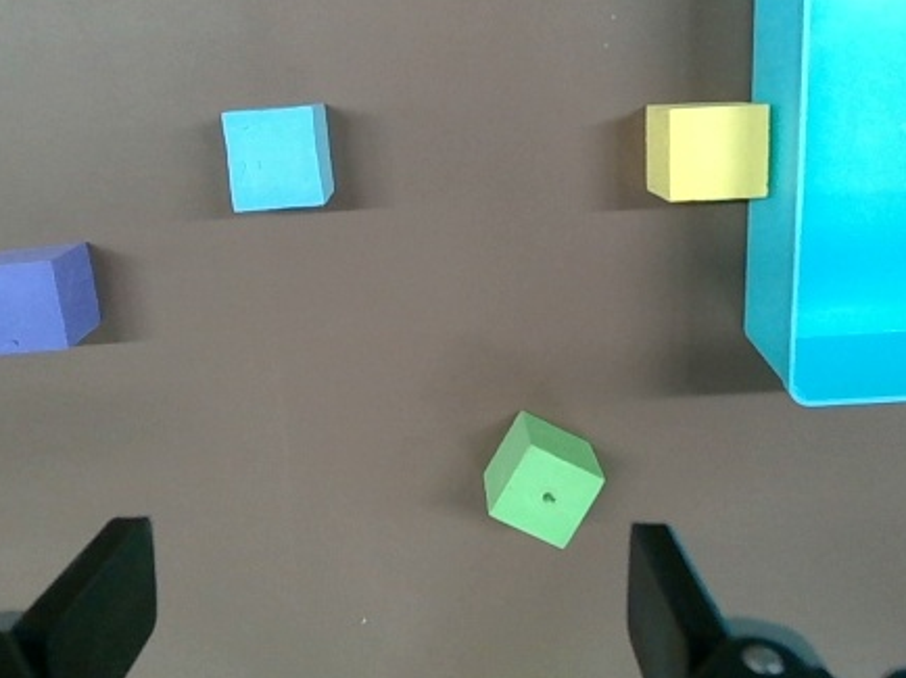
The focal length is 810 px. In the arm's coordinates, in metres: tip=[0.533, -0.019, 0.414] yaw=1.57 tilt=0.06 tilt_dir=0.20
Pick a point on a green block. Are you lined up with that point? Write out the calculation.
Green block: at (541, 478)
Where the gripper would land: (423, 228)
Error right in the image: about 0.078 m
Error up in the image: about -0.166 m
Image right, in the arm's axes = (cos(yaw), sin(yaw)) = (cos(1.57), sin(1.57)) = (0.001, 1.000)
Image up, in the arm's axes = (-sin(yaw), cos(yaw)) = (-1.000, 0.001)
Move = error right * image right + error up * image up = 0.078 * (0.001, 1.000) + (-0.166) * (-1.000, 0.001) = (0.166, 0.078) m
Goal = tip + move = (0.533, -0.019) + (0.166, 0.078) = (0.699, 0.059) m
Distance to move = sqrt(0.166^2 + 0.078^2) = 0.183 m
Lined up (within 0.02 m)? 0.183 >= 0.02, so no
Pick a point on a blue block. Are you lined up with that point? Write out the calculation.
Blue block: at (32, 301)
Where the gripper would land: (423, 228)
Error right in the image: about -0.254 m
Error up in the image: about -0.035 m
Image right, in the arm's axes = (cos(yaw), sin(yaw)) = (cos(1.57), sin(1.57)) = (0.001, 1.000)
Image up, in the arm's axes = (-sin(yaw), cos(yaw)) = (-1.000, 0.001)
Move = error right * image right + error up * image up = -0.254 * (0.001, 1.000) + (-0.035) * (-1.000, 0.001) = (0.035, -0.254) m
Goal = tip + move = (0.533, -0.019) + (0.035, -0.254) = (0.568, -0.273) m
Distance to move = sqrt(0.035^2 + (-0.254)^2) = 0.256 m
Lined up (within 0.02 m)? 0.256 >= 0.02, so no
